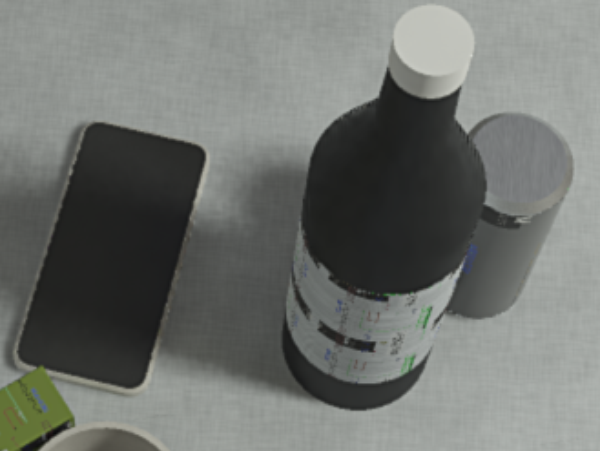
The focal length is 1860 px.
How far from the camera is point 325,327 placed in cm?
85.7

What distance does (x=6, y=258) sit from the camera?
960 mm

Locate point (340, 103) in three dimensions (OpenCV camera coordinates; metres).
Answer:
(0.022, -0.066, 1.011)

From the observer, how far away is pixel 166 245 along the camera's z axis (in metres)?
0.960

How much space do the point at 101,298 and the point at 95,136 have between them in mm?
93

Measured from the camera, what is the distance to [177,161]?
98.1 centimetres

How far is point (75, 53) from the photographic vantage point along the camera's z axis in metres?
1.013

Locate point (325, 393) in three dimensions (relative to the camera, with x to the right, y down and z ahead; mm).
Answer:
(13, 83, 926)

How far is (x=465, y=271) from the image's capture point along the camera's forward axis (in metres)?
0.912

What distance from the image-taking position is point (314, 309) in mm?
851

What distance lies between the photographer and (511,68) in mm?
1028
